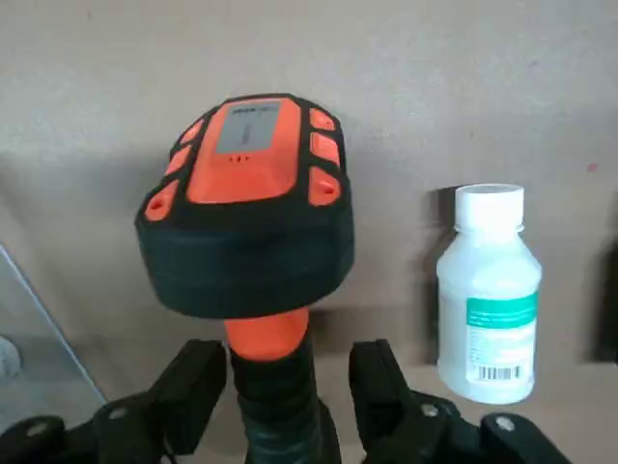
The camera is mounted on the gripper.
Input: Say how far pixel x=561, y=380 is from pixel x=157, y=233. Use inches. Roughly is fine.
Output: 10 inches
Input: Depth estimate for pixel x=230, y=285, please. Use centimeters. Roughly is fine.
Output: 10 centimeters
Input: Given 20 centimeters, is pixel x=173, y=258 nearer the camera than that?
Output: yes
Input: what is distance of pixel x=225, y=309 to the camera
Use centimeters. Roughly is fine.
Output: 10 centimeters
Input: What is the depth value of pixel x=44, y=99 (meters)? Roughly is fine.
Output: 0.18 meters
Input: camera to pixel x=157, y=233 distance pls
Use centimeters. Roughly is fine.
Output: 10 centimeters
